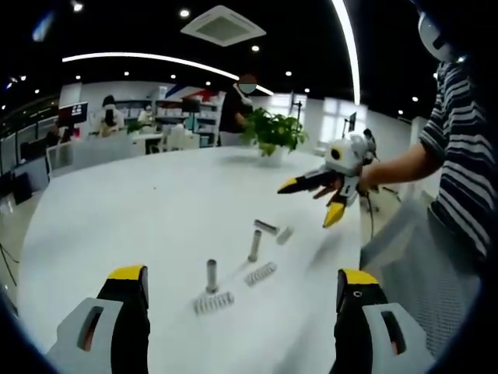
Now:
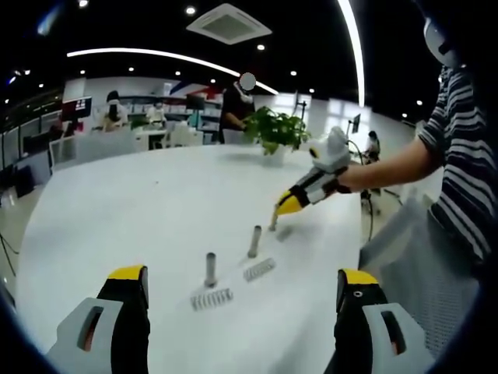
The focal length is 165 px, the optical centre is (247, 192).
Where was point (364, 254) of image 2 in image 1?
[364, 254]
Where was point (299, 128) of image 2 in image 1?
[295, 128]
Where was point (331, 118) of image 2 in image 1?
[327, 118]
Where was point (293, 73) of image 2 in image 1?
[288, 73]
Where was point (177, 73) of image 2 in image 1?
[173, 76]
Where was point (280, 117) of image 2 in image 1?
[276, 118]
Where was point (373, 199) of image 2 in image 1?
[371, 196]
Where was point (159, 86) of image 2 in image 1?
[155, 89]
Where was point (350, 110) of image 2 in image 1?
[346, 108]
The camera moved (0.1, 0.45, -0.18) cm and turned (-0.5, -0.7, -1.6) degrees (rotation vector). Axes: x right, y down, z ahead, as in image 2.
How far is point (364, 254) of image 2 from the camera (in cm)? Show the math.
Same point in image 1: (364, 254)
Lens distortion: too large to triangulate
Estimated depth ≈ 29.1 cm
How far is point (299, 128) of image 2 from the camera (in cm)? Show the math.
Same point in image 1: (295, 128)
Lens distortion: too large to triangulate
Estimated depth ≈ 85.7 cm
